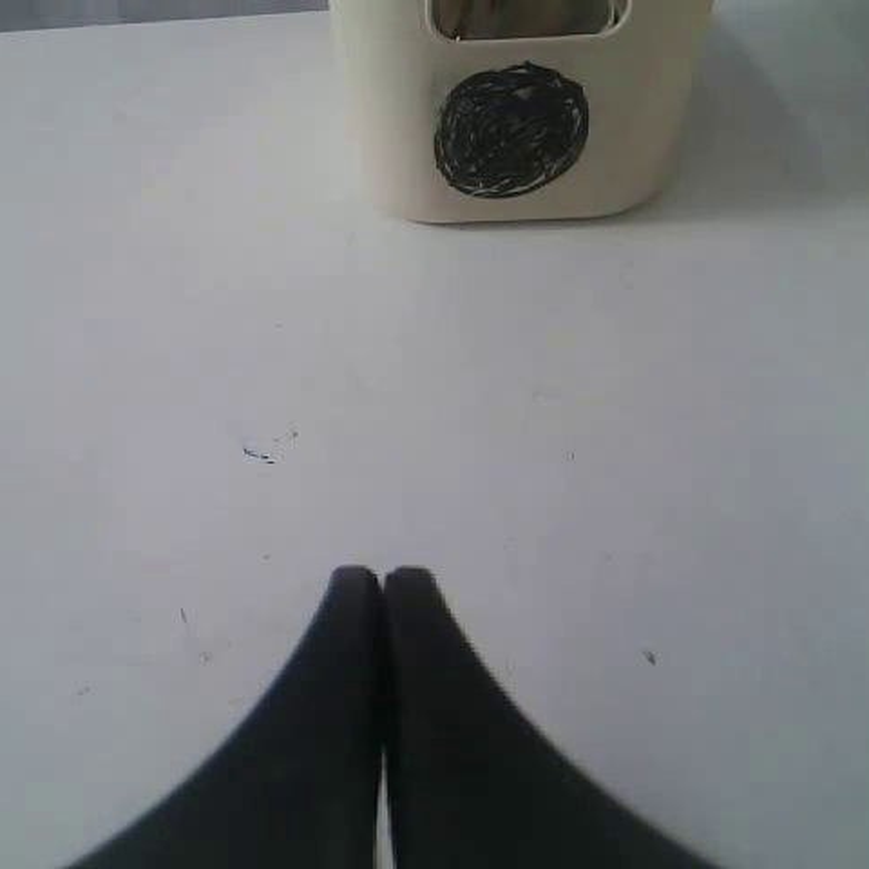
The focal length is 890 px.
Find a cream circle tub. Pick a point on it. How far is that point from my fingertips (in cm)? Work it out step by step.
Where the fingertips would meet: pixel (382, 631), depth ≈ 12.0 cm
Cream circle tub: pixel (518, 181), depth ≈ 38.1 cm
Forward = object depth - fingertip depth = 38.1 - 12.0 = 26.1 cm
Right of the fingertips ≈ 6.2 cm
Down from the fingertips ≈ -12.3 cm
Distance = sqrt(forward^2 + right^2 + down^2) = sqrt(26.1^2 + 6.2^2 + (-12.3)^2) = 29.5 cm
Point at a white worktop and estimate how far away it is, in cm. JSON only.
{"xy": [67, 362], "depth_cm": 34.8}
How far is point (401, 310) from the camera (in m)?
0.364
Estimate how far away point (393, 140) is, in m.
0.374
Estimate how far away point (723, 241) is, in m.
0.389
